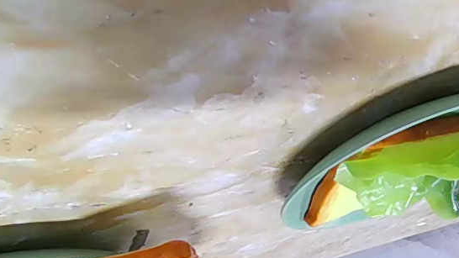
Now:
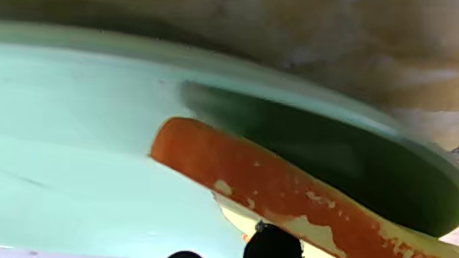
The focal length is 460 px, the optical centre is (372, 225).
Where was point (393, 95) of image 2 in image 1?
[82, 228]
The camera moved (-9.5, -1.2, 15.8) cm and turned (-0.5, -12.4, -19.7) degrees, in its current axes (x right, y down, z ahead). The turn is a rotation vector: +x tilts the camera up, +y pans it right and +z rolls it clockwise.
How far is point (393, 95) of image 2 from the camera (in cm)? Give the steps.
In image 1: (82, 228)
Lens distortion: small
With the camera's turn undone = (82, 228) rotated by (0.5, 12.4, 19.7) degrees = (219, 152)
Shift in x = 219 - 393 = -174 px
Pixels from centre = 219 - 372 = -153 px
Depth = (focal length × move right - pixels from centre × move ahead) / shift = (460 × (-9.5) - (-153) × 15.8) / (-174) = (-4370 - (-2417.4)) / (-174) = -1952.6 / (-174) = 11.2 cm
